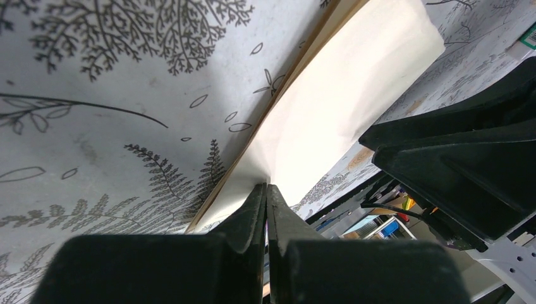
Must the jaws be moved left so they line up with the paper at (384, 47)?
No.
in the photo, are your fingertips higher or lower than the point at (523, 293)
Higher.
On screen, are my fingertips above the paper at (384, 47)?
No.
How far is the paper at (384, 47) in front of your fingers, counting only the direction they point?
24 millimetres.
